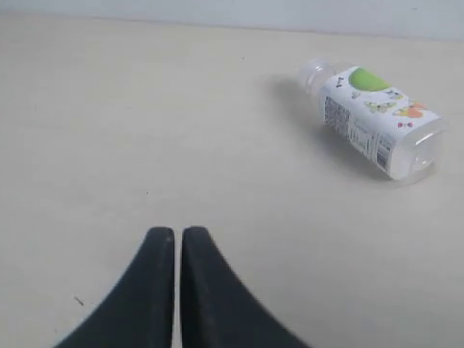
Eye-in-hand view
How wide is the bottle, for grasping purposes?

approximately 2.7 inches

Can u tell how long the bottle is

approximately 7.1 inches

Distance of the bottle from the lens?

approximately 17.4 inches

